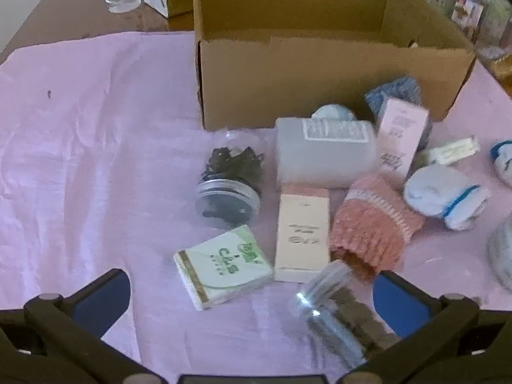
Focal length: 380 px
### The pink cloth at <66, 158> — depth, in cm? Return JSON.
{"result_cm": 33.0}

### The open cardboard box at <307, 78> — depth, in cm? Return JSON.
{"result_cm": 31.6}

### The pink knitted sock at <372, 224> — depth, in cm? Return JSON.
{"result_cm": 26.2}

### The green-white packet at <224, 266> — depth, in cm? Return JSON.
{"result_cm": 25.7}

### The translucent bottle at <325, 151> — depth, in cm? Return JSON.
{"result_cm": 28.0}

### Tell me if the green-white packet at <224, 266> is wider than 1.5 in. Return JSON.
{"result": true}

